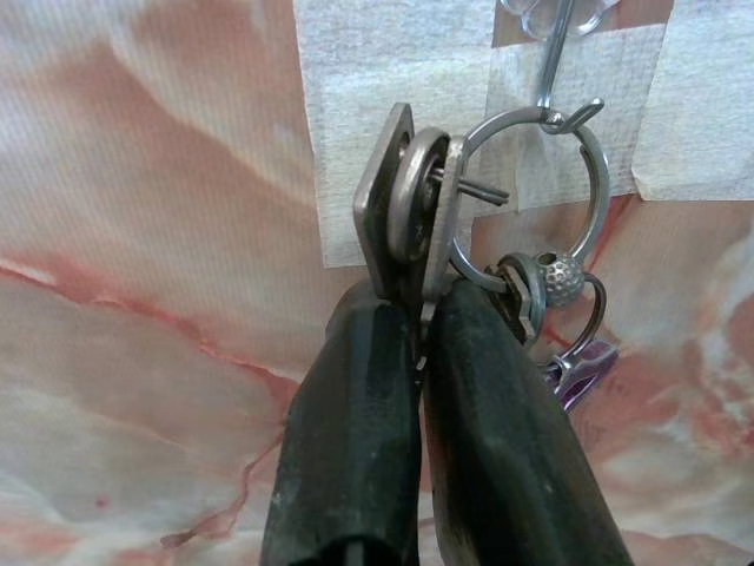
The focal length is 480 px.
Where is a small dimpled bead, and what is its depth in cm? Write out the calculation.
Position in the image: (561, 271)
Edges: (556, 253), (568, 303)
Apparent size = √((568 - 556)² + (303 - 253)²) = 51 px
Real size ≈ 1.2 cm
Depth = focal length · real size / apparent size = 480 · 1.2 / 51 = 11.3 cm
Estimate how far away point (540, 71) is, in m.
0.092
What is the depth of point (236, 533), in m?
0.182
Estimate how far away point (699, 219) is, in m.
0.116
